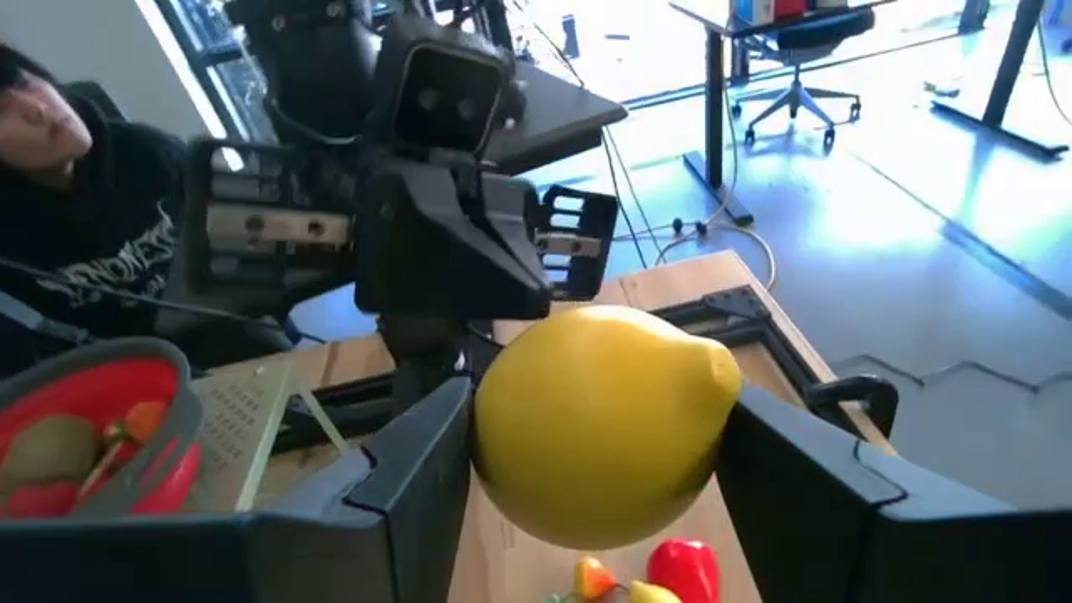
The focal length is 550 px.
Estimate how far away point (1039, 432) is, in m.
1.368
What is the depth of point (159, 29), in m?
2.756
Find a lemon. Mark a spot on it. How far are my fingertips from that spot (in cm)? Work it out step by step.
Where the fingertips would meet: pixel (598, 395), depth ≈ 10.9 cm
Lemon: pixel (608, 391), depth ≈ 8.1 cm
Forward = object depth − fingertip depth = 8.1 − 10.9 = -2.8 cm
Right of the fingertips ≈ -0.1 cm
Down from the fingertips ≈ -0.5 cm
Distance = √(forward² + right² + down²) = √((-2.8)² + (-0.1)² + (-0.5)²) = 2.8 cm
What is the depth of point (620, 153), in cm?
317.7
